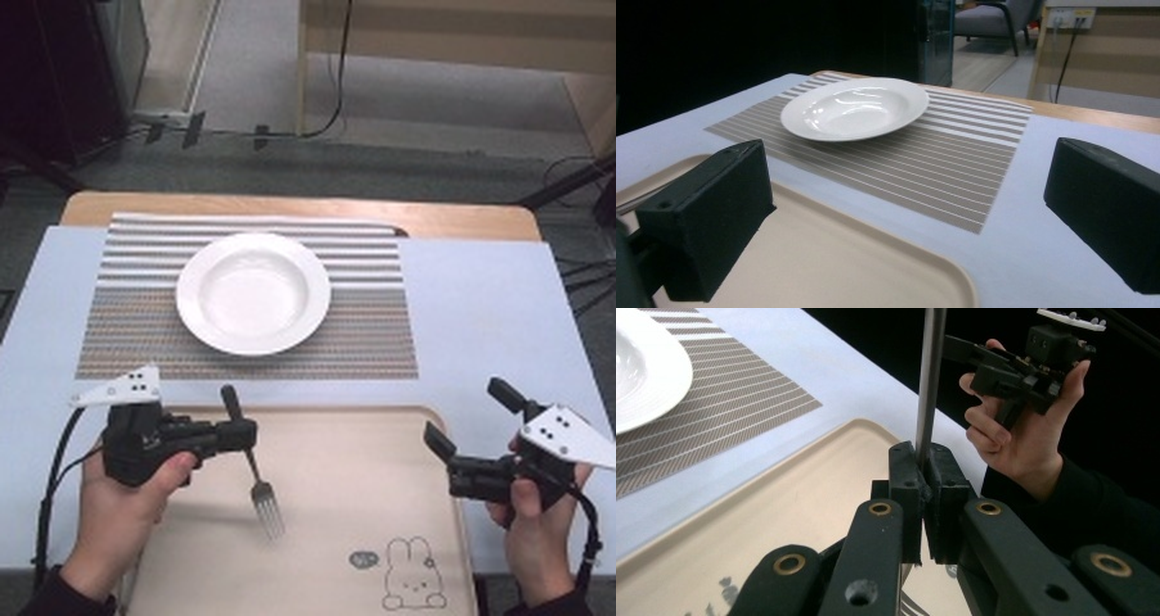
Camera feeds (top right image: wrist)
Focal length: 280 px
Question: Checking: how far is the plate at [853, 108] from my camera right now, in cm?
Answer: ~45.8 cm

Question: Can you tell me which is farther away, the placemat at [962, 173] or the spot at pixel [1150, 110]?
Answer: the spot at pixel [1150, 110]

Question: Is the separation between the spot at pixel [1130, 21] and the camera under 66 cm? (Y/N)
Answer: N

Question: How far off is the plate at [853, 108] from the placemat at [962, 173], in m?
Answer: ~0.226 m

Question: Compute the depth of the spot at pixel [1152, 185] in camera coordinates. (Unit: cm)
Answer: ~6.1 cm

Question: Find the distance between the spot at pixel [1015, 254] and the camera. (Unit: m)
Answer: ~0.219 m

